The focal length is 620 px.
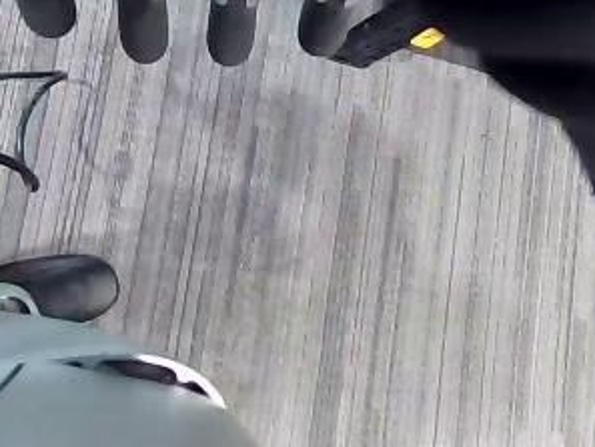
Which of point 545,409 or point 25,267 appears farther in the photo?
point 545,409

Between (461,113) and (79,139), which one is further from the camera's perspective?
(461,113)

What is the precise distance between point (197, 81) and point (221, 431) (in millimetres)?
519

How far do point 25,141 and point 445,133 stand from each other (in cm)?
49.8

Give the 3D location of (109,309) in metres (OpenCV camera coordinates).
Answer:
(-0.195, 0.089, 0.633)

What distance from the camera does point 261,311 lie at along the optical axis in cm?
70.3

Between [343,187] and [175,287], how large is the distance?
0.752 feet

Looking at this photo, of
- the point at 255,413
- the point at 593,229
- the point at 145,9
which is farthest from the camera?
the point at 593,229

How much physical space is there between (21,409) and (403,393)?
26.41 inches

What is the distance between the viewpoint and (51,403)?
0.523 feet

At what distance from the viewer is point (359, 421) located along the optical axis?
75.4cm

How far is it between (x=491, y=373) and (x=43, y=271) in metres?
0.559

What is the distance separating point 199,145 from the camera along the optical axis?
671mm

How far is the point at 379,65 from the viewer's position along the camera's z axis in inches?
29.84

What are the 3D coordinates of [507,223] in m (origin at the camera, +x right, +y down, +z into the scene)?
(0.263, -0.003, 0.835)

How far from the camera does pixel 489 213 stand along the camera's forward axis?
0.824 m

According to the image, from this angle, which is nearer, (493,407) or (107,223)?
(107,223)

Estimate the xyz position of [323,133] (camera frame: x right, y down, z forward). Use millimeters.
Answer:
(29, -106, 730)

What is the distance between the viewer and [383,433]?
767 mm

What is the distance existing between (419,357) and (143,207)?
380mm

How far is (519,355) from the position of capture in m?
0.845

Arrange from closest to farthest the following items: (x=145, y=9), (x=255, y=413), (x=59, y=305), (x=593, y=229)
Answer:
(x=145, y=9)
(x=59, y=305)
(x=255, y=413)
(x=593, y=229)

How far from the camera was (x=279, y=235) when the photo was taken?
0.711 m
